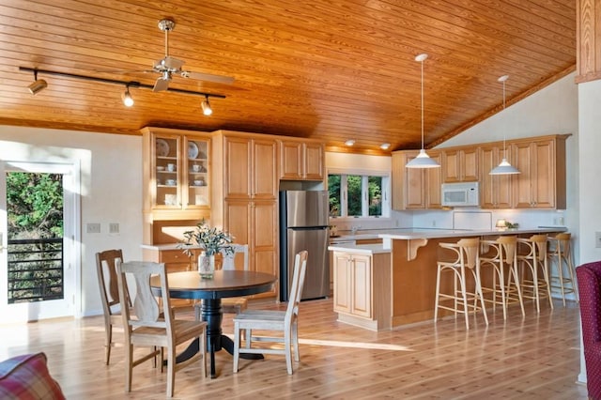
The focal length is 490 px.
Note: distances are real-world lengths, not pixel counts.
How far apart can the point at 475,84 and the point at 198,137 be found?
12.7ft

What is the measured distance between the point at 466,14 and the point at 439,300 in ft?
10.4

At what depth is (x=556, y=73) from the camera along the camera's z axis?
702 centimetres

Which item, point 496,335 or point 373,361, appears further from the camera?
point 496,335

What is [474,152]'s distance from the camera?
308 inches

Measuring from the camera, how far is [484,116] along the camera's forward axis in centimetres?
799

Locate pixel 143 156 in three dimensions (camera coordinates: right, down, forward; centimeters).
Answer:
(-207, -57, 646)

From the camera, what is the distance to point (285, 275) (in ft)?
22.6

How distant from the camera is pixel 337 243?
23.9 feet

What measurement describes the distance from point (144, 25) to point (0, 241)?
314cm

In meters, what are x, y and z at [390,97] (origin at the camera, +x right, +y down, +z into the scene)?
(1.22, -1.40, 6.69)

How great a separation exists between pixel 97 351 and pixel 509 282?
491 centimetres

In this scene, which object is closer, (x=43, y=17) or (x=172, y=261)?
(x=43, y=17)

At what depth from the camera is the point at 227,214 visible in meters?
6.40

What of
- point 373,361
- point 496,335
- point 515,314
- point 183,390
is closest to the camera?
point 183,390

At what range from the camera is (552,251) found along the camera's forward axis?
268 inches

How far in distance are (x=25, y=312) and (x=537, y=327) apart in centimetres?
580

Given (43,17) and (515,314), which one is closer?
(43,17)

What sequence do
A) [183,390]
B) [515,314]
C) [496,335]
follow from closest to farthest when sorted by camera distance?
[183,390] < [496,335] < [515,314]

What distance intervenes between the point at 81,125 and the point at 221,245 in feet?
9.44

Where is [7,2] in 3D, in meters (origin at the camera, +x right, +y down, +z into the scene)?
(-2.23, -1.51, 3.75)

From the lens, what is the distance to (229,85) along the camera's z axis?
561 centimetres

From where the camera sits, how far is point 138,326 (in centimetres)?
361
